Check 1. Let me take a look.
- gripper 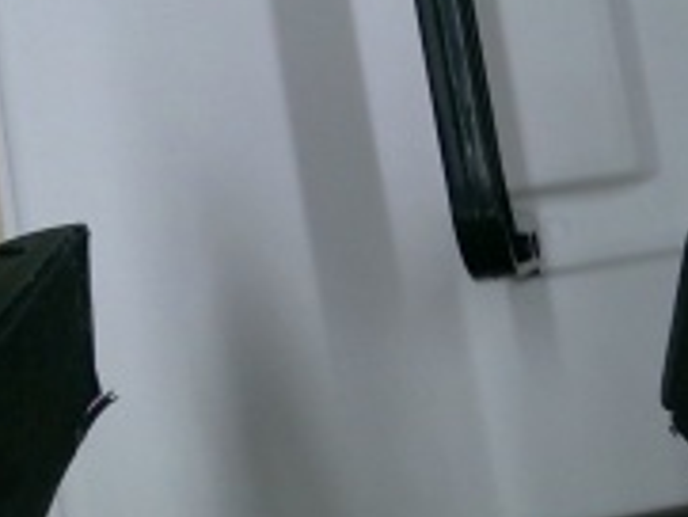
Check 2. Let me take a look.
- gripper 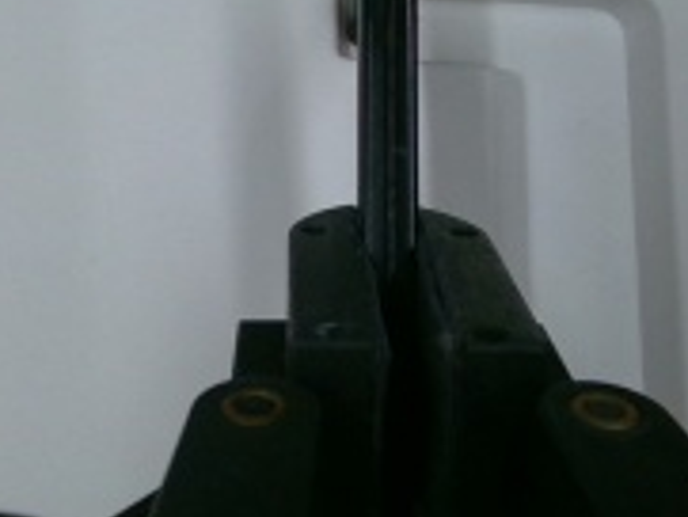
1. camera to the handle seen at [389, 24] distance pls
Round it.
4 inches
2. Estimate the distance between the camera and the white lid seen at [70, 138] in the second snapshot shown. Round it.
6 inches
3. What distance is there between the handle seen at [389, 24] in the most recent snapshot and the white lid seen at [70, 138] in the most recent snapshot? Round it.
3 inches
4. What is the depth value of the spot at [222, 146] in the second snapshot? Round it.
6 inches
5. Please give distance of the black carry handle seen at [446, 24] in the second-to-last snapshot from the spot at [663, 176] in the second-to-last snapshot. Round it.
2 inches
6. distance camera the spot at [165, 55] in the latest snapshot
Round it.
6 inches
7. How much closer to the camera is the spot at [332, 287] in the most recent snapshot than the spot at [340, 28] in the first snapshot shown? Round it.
2 inches
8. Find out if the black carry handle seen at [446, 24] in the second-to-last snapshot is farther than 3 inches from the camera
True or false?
true
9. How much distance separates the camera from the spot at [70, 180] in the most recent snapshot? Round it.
6 inches
